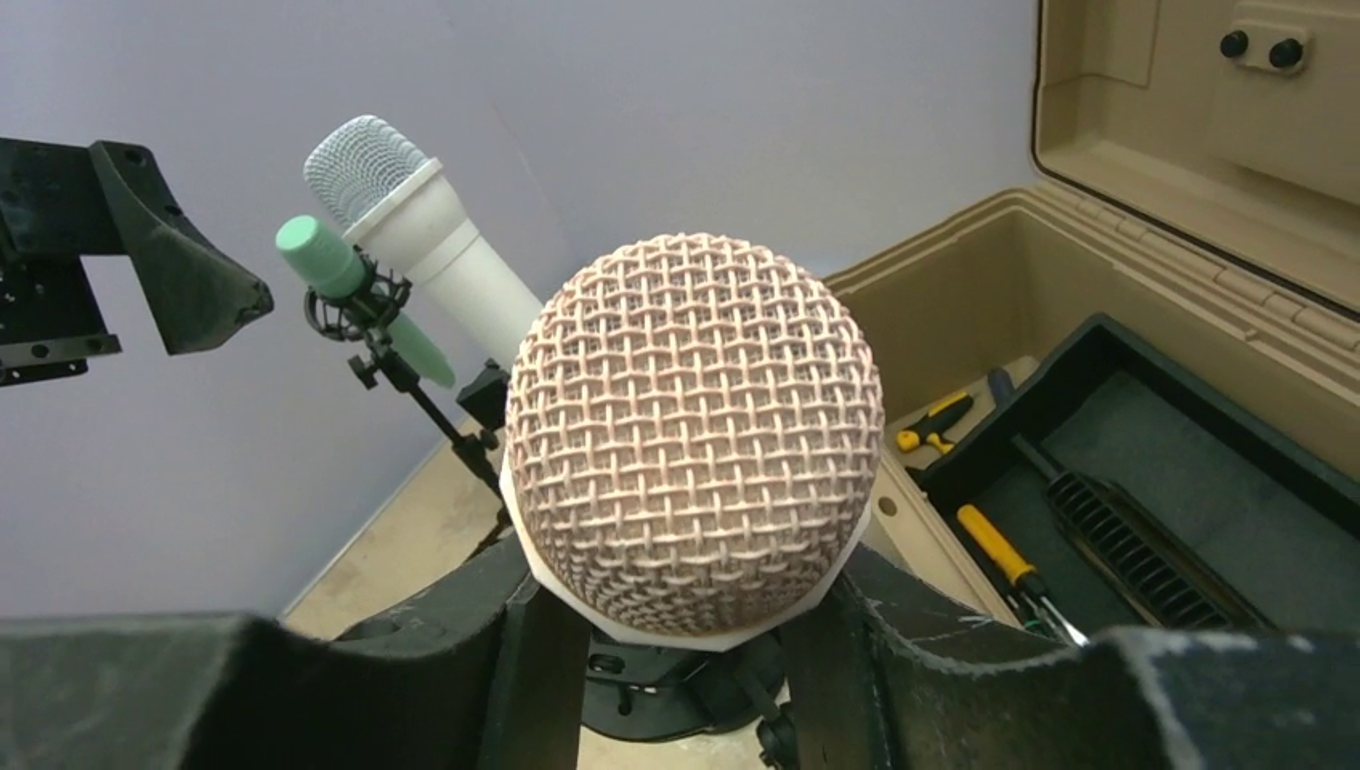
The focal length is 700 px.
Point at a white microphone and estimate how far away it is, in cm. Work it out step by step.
Location: (696, 401)
Opposite edges: (507, 422), (877, 459)
Size in pixels = sqrt((877 - 507)^2 + (459 - 422)^2) = 372 px
Real size ≈ 4.5 cm
Depth = focal length * real size / size in pixels = 700 * 4.5 / 372 = 8.5 cm
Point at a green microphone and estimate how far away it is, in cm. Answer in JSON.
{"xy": [323, 260], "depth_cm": 52.1}
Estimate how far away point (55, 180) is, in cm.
30.3
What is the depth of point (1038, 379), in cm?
48.7
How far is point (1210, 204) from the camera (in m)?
0.423
